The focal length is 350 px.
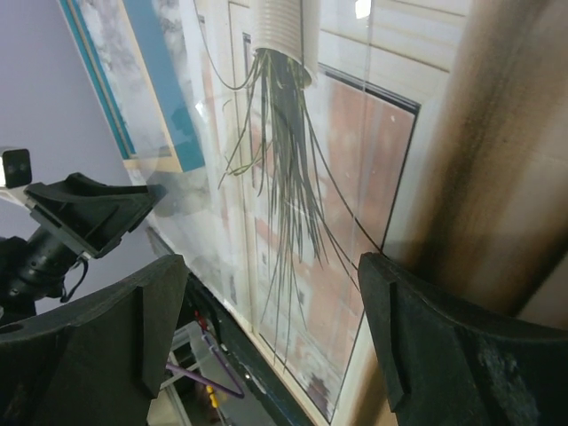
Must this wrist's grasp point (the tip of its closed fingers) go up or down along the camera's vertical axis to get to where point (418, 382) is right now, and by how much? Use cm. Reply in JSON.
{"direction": "down", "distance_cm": 2.2}

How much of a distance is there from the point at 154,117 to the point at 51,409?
34.6cm

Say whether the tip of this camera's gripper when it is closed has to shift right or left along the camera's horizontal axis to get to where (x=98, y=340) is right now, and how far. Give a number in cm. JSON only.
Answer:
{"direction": "left", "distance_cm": 3.7}

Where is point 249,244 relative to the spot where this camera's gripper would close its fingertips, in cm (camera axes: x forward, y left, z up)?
(11.8, 2.2, -0.3)

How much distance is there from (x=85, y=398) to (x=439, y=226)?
109 millimetres

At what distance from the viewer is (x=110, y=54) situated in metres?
0.431

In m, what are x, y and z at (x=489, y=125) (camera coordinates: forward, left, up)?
(0.090, -0.053, 0.023)

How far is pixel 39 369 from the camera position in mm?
61

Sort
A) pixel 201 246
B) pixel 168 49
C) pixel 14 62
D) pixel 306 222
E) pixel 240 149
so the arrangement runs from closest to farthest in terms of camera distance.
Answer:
1. pixel 306 222
2. pixel 240 149
3. pixel 168 49
4. pixel 201 246
5. pixel 14 62

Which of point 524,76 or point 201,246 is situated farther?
point 201,246

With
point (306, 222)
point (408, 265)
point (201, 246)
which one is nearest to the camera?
point (408, 265)

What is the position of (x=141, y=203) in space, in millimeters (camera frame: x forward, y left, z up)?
(379, 158, 12)

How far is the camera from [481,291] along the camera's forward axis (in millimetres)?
111

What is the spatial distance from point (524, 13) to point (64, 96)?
0.781 metres

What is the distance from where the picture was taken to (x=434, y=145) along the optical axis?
0.346 ft

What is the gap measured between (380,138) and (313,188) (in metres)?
0.051

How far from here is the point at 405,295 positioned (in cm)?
9.5

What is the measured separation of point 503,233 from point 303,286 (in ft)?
0.451

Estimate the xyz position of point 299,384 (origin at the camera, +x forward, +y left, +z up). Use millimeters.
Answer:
(298, -11, -146)

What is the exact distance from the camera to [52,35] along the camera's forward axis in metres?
0.632

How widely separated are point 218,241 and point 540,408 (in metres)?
0.302

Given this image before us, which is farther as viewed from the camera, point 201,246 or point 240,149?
point 201,246

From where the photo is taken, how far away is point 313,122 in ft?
0.485

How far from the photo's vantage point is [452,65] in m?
0.092

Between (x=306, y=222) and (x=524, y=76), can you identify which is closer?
(x=524, y=76)

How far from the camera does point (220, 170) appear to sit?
25.7cm

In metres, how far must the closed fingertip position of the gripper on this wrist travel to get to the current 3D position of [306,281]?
0.069
